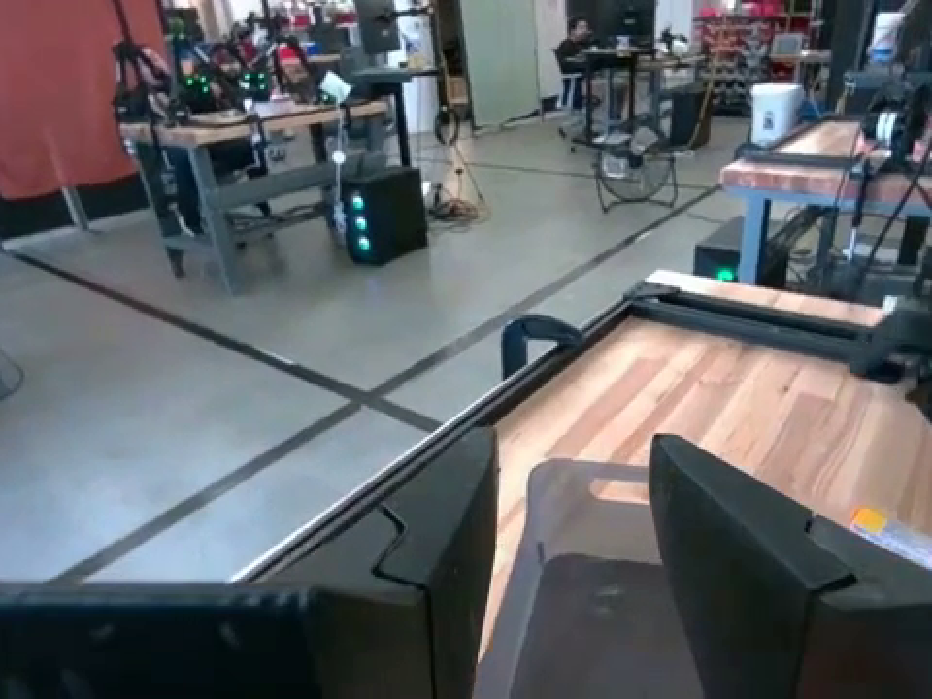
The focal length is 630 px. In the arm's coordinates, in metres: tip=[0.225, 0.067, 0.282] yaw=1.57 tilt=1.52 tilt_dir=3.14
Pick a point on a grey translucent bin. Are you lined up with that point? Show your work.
Grey translucent bin: at (587, 637)
Spot straight below the gripper: below the image
Error right in the image ≈ 0.029 m
Error up in the image ≈ 0.208 m
Image right, in the arm's axes = (cos(yaw), sin(yaw)) = (cos(1.57), sin(1.57)) = (0.001, 1.000)
Image up, in the arm's axes = (-sin(yaw), cos(yaw)) = (-1.000, 0.001)
Move = error right × image right + error up × image up = 0.029 × (0.001, 1.000) + 0.208 × (-1.000, 0.001) = (-0.208, 0.029) m
Goal = tip + move = (0.225, 0.067) + (-0.208, 0.029) = (0.017, 0.096) m
Length of the move = √((-0.208)² + 0.029²) = 0.210 m
Lined up (within 0.02 m)? 0.210 ≥ 0.02, so no
